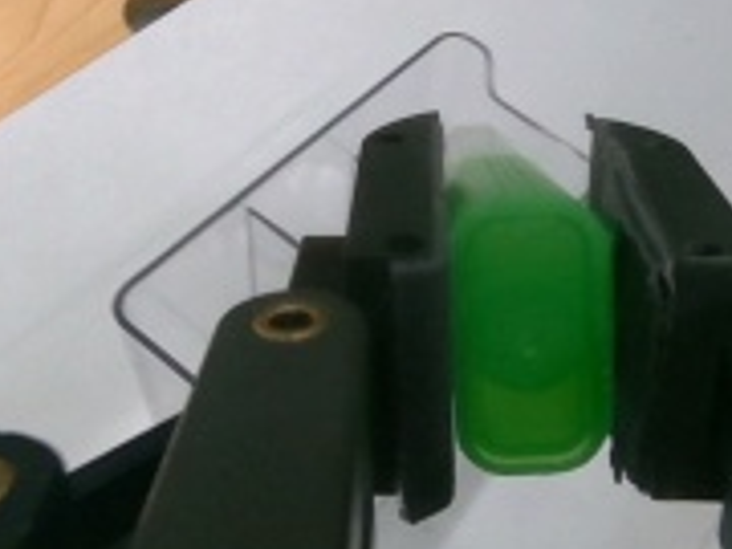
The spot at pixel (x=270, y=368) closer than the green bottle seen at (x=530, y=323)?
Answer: yes
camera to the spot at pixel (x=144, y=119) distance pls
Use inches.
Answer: The camera is 14.2 inches from the spot at pixel (x=144, y=119).
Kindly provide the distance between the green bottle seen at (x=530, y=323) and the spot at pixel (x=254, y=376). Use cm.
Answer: Around 3.5 centimetres.
